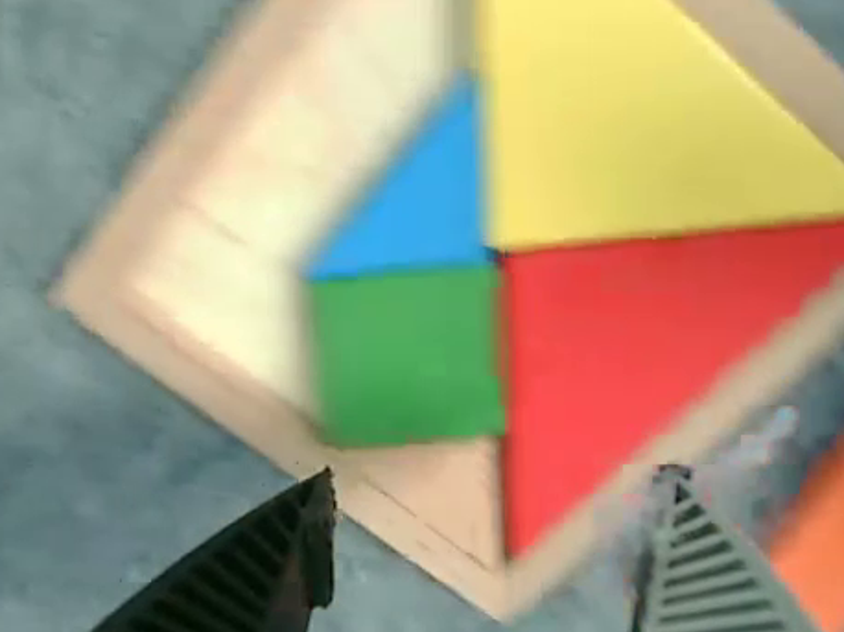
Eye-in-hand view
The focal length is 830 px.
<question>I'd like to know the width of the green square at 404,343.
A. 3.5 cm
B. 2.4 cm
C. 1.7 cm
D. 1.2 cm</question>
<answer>A</answer>
